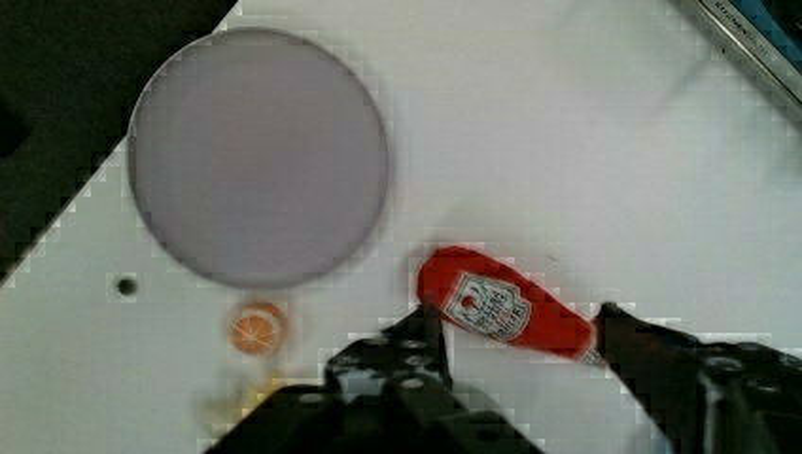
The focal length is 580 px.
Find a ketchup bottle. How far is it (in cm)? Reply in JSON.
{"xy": [502, 307], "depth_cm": 54.2}
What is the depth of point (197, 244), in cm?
53.5
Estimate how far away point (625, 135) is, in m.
0.57
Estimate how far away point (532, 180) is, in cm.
56.9
